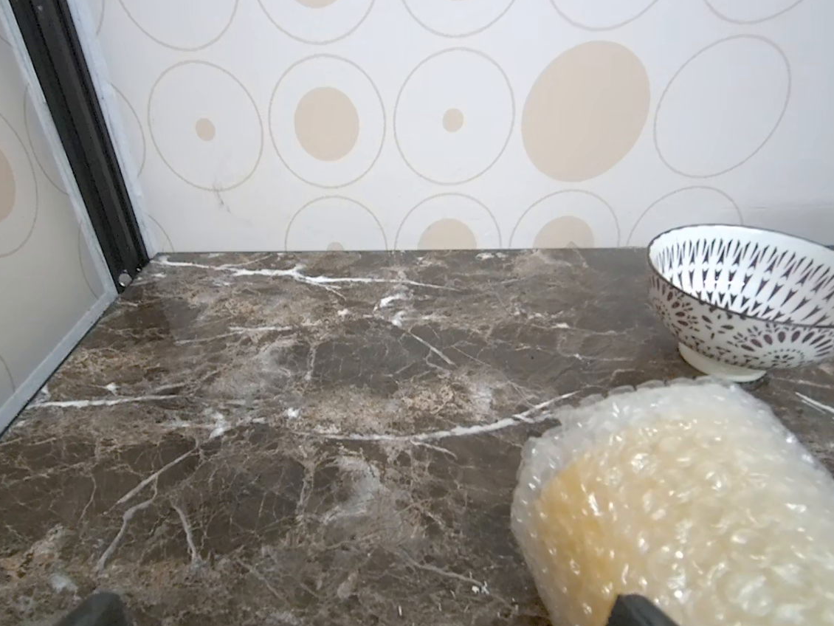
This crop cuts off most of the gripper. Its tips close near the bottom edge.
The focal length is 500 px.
Input: Going 0.02 m along the direction the fingers point: short of the bubble wrap tube @ (675, 501) still?
Output: Yep.
Input: so is the white lattice bowl @ (759, 298) left of the tool tip or what
Output: Nope.
Input: How far to go forward till I'm level with the white lattice bowl @ (759, 298) in m? Round it. Number only.
Output: 0.24
